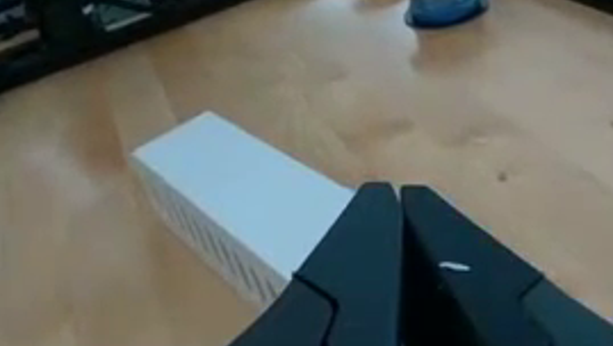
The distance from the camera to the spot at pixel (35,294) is 42.4 cm.
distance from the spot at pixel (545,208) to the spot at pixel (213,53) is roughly 38.6 cm
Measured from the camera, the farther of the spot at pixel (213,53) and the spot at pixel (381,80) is the spot at pixel (213,53).
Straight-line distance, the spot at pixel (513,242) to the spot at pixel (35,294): 26.1 cm.
